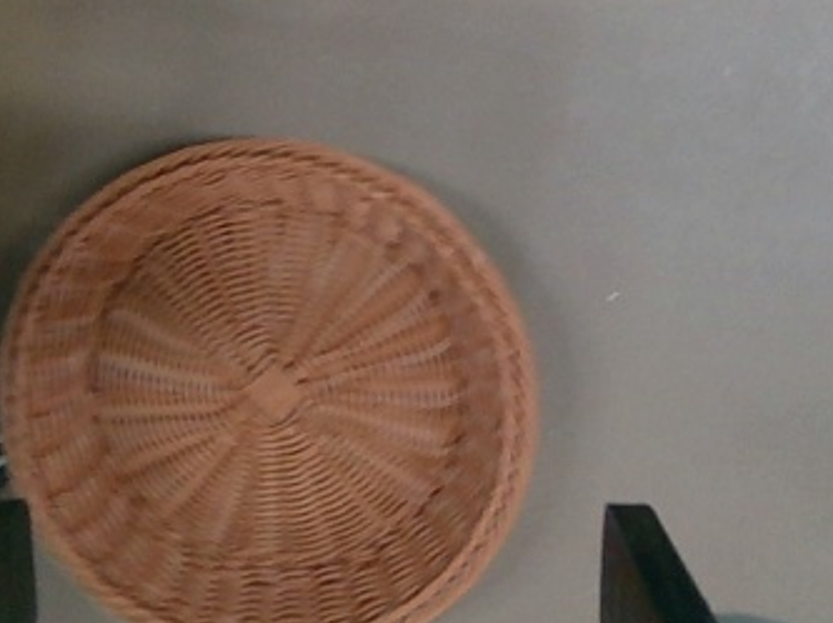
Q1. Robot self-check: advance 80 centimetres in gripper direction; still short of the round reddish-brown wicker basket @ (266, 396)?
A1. No.

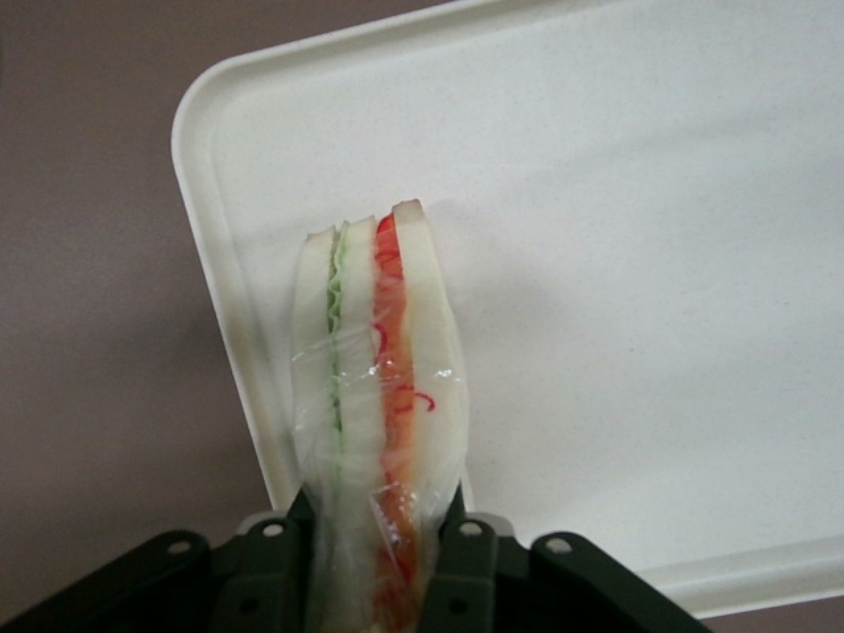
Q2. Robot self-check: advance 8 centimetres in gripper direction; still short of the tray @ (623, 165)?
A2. No.

